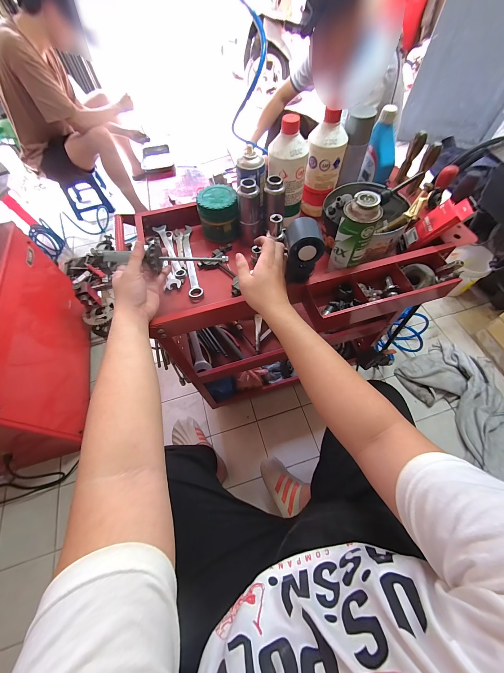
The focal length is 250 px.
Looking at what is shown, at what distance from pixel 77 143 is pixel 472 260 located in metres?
2.264

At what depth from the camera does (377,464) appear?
0.325 m

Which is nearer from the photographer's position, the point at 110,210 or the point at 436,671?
the point at 436,671

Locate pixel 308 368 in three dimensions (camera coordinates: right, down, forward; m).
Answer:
(0.088, 0.050, 0.394)

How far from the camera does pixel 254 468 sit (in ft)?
3.247

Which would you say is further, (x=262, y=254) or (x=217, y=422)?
(x=217, y=422)

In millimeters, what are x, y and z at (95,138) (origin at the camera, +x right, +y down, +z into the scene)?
(-883, -1117, 1423)

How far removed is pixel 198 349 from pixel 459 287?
1.420 metres

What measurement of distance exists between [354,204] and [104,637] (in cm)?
58.1

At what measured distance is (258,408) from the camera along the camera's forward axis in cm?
109.6

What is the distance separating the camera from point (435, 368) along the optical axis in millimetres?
1096

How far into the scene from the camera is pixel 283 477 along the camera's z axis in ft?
2.867

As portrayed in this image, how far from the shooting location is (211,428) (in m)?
1.074

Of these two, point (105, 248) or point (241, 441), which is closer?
point (105, 248)

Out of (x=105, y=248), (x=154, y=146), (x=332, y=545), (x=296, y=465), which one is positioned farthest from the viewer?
(x=154, y=146)

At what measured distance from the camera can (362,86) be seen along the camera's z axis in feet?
3.024

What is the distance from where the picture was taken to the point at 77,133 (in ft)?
4.788

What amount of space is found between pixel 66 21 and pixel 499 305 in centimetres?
262.9

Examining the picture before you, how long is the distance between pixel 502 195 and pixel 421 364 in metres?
0.775

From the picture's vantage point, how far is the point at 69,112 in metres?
1.340

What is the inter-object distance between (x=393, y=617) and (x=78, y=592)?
0.795ft

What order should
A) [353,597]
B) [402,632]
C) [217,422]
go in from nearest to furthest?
1. [402,632]
2. [353,597]
3. [217,422]

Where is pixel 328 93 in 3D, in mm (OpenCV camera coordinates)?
(355, -1124, 1168)
